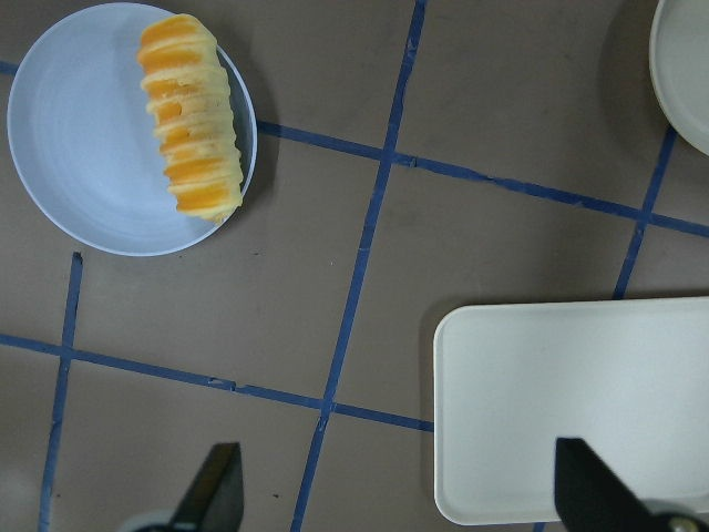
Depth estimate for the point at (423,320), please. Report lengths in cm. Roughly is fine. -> 47 cm
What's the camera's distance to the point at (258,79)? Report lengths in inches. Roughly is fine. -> 17 in
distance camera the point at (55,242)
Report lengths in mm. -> 451 mm
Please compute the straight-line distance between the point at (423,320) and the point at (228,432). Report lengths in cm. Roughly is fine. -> 21 cm
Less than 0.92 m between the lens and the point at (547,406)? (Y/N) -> Y
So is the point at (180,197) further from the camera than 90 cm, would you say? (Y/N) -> N
